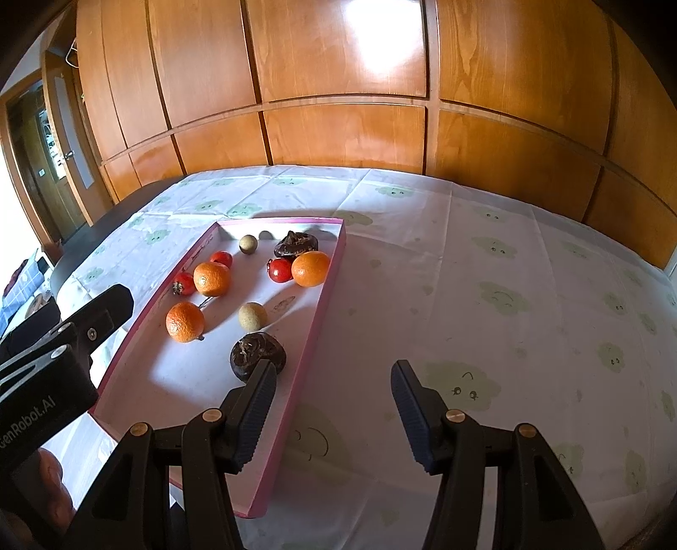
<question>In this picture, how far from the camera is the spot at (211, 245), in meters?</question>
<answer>0.328 meters</answer>
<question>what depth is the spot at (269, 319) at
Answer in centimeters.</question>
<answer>23.9 centimeters</answer>
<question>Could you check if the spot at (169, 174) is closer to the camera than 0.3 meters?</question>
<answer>no</answer>
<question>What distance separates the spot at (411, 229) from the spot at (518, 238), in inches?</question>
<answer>6.8 inches</answer>
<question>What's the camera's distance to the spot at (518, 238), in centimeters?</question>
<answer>31.2 centimeters</answer>
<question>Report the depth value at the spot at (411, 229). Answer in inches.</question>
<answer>12.9 inches</answer>
